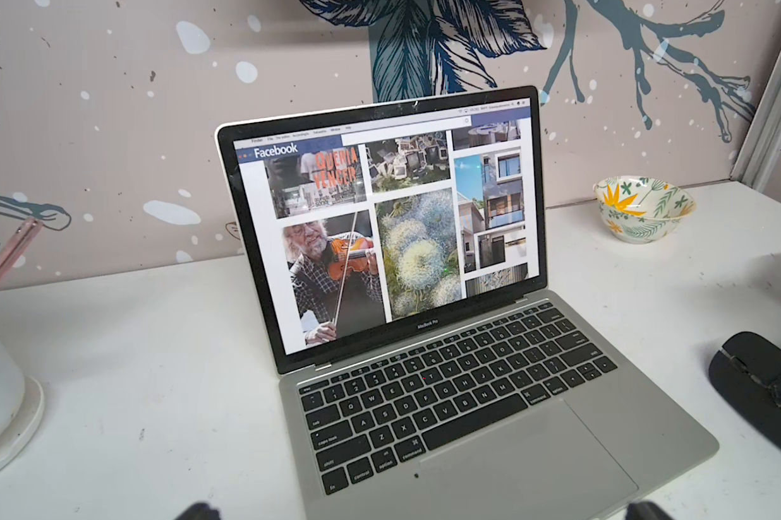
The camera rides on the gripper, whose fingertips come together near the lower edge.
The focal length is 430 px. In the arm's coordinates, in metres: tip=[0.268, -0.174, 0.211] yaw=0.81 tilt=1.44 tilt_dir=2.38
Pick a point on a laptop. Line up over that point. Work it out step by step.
Laptop: pixel (479, 427)
Going straight down, the gripper lands: below the picture
Offset right in the picture ~ 0.046 m
Offset up in the picture ~ 0.175 m
Picture right, in the arm's axes = (cos(yaw), sin(yaw)) = (cos(0.81), sin(0.81)) = (0.689, 0.724)
Picture up, in the arm's axes = (-sin(yaw), cos(yaw)) = (-0.724, 0.689)
Move = offset right * picture right + offset up * picture up = 0.046 * (0.689, 0.724) + 0.175 * (-0.724, 0.689) = (-0.095, 0.154) m
Goal = tip + move = (0.268, -0.174) + (-0.095, 0.154) = (0.173, -0.020) m
Distance to move = sqrt((-0.095)**2 + 0.154**2) = 0.181 m
Lined up to begin with (within 0.02 m)? 0.181 >= 0.02, so no
